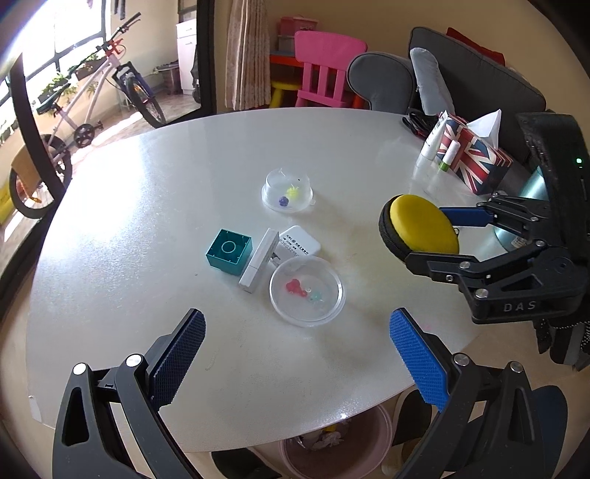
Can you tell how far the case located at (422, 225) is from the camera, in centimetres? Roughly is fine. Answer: approximately 16 centimetres
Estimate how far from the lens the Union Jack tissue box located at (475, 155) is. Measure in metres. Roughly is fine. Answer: approximately 0.31 metres
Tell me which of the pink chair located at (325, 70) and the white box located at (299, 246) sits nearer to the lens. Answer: the white box
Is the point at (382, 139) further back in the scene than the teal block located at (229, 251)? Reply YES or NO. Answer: YES
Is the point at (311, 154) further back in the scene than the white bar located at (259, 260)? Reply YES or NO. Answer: YES
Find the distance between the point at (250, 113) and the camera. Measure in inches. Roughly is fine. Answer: approximately 16 inches
